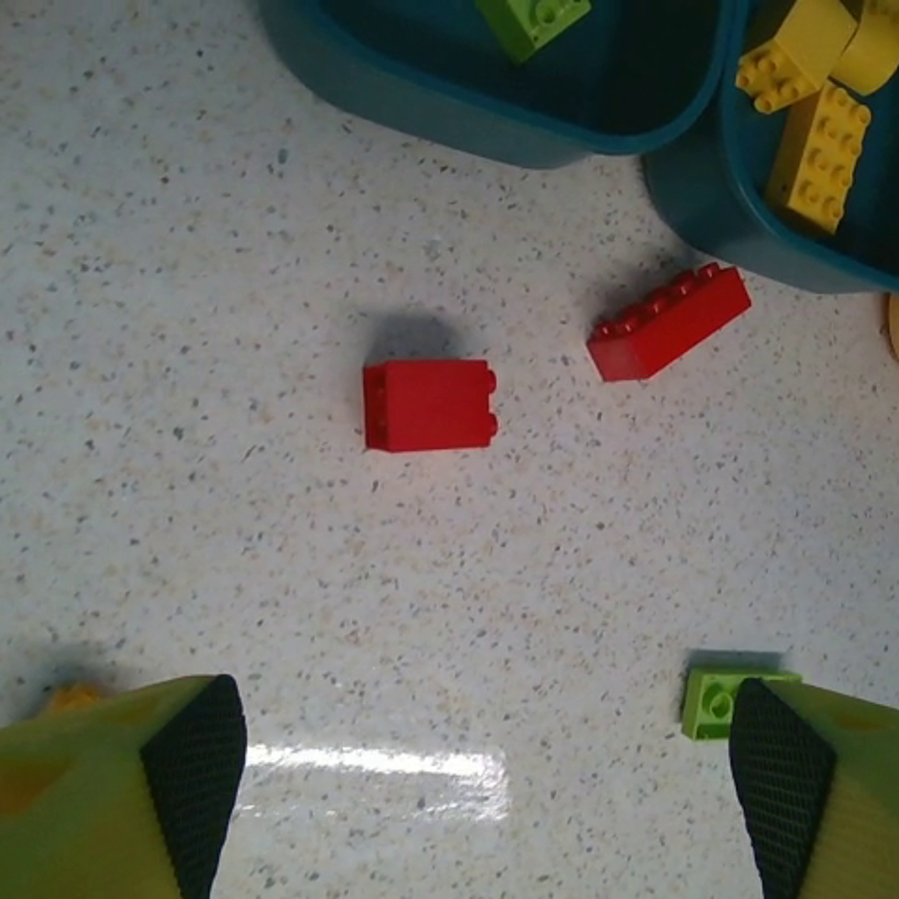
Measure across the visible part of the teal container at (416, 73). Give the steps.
Actual size ≈ 14.2 cm
Edge pixels: (304, 84), (716, 84)
Size in pixels = 716 − 304 = 412 px
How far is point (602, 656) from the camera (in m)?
0.33
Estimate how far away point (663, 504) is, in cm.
33.5
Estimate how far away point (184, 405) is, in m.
0.25
